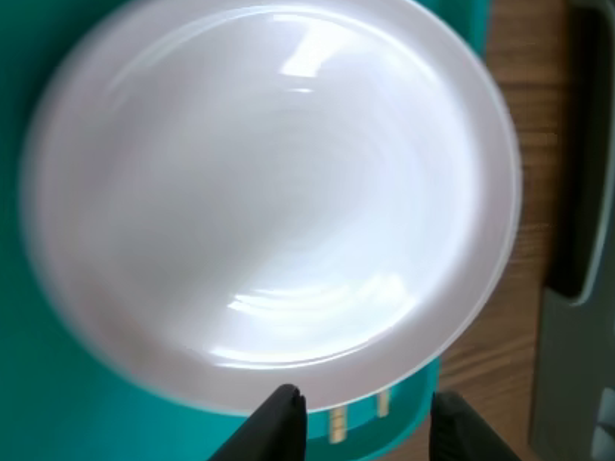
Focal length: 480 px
| measured depth of the spot at pixel <142, 438> | 25.3 cm |
| measured depth of the spot at pixel <355, 183> | 20.7 cm |
| measured depth of the spot at pixel <427, 24> | 17.7 cm |
| measured depth of the spot at pixel <589, 426> | 25.4 cm |
| measured depth of the spot at pixel <609, 204> | 20.2 cm |
| measured depth of the spot at pixel <593, 313> | 22.9 cm |
| the spot at pixel <593, 313> ↔ the spot at pixel <355, 183> distance | 14.2 cm |
| line length the spot at pixel <142, 438> to the spot at pixel <609, 204> | 25.5 cm |
